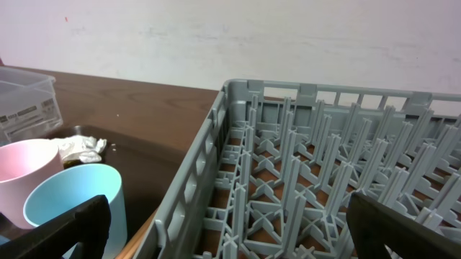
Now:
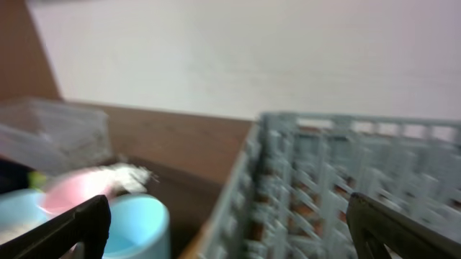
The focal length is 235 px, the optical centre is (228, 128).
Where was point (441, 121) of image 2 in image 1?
[394, 91]
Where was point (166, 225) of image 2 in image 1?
[119, 192]
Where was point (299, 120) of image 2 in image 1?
[264, 88]
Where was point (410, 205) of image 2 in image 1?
[362, 168]
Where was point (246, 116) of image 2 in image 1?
[213, 85]
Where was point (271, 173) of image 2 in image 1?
[234, 140]
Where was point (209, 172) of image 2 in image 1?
[172, 141]
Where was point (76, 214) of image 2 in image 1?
on the gripper
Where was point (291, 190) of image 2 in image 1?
[253, 155]
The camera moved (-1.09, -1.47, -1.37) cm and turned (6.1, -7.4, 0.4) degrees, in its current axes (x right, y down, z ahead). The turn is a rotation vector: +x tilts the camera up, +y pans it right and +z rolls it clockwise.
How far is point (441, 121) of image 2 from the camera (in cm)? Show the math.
Match in image 1: (394, 91)
Lens distortion: small
Corrected for the turn = (394, 91) rotated by (-6.1, 7.4, -0.4) degrees = (442, 112)
Shift in y = 112 - 121 = -9 px, too small to triangulate
Estimated depth: about 37.6 cm
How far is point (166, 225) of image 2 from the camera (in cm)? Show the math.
Match in image 1: (119, 192)
Lens distortion: small
Corrected for the turn = (119, 192) rotated by (-6.1, 7.4, -0.4) degrees = (151, 216)
Shift in x = 151 - 166 = -15 px
Pixels from centre = 151 - 228 = -77 px
Depth = (focal length * move right - pixels from centre * move ahead) / shift = (235 * (-1.09) - (-77) * (-1.37)) / (-15) = (-256.15 - 105.49) / (-15) = -361.64 / (-15) = 24.1 cm
